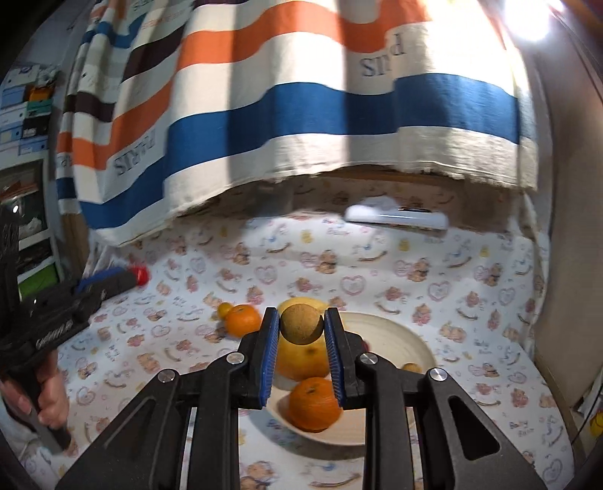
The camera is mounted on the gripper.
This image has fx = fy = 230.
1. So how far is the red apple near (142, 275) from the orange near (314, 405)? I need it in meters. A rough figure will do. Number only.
0.19
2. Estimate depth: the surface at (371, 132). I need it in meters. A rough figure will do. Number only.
0.30
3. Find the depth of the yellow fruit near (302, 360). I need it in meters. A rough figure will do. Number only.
0.19
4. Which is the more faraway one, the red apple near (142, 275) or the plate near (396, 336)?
plate
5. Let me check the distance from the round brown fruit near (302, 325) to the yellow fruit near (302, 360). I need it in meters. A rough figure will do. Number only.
0.09
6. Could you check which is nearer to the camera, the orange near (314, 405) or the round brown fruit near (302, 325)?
round brown fruit
